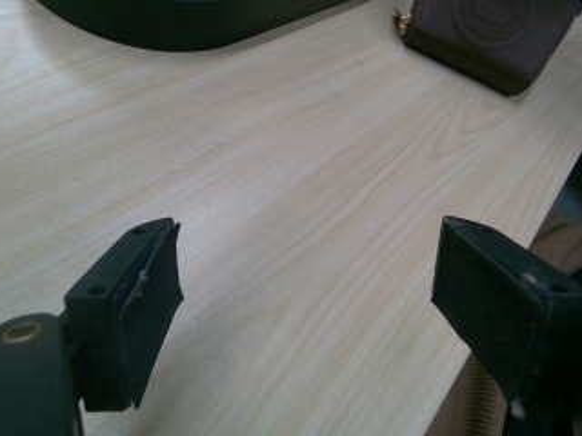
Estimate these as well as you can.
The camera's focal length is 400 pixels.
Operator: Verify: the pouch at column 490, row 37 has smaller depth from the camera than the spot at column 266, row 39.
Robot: Nope.
